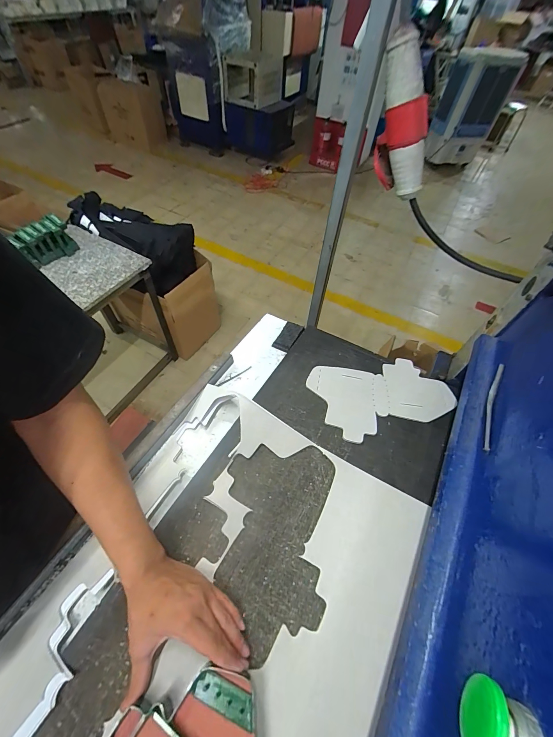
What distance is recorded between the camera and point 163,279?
1491 millimetres

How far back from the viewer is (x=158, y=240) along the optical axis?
1410 mm

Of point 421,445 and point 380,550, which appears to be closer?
point 380,550

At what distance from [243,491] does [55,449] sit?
26.7 centimetres

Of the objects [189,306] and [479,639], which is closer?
[479,639]

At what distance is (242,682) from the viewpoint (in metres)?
0.328

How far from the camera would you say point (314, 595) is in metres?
0.400

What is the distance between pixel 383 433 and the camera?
1.784 ft

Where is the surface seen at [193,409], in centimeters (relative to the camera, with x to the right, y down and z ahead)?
(-16.2, 8.0, 57.4)

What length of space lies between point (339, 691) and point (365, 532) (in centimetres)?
17.7

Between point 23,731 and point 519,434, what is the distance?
628 millimetres

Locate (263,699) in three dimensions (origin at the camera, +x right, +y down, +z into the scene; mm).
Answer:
(-15, 386, 344)

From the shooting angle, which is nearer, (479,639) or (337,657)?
(479,639)

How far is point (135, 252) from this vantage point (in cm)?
138.4

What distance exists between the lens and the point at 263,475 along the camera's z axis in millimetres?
494

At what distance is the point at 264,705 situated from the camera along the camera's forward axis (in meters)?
0.341

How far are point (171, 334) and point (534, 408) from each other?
5.493 ft

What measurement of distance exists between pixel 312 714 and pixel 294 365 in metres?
0.499

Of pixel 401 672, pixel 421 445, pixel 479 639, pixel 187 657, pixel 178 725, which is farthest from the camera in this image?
pixel 421 445

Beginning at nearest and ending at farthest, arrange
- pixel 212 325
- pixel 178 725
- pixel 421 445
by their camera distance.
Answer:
pixel 178 725
pixel 421 445
pixel 212 325

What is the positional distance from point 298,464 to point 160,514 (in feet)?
0.780

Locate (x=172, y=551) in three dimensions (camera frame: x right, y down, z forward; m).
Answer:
(-0.151, 0.265, 0.426)

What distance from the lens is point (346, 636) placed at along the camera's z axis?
0.377 m
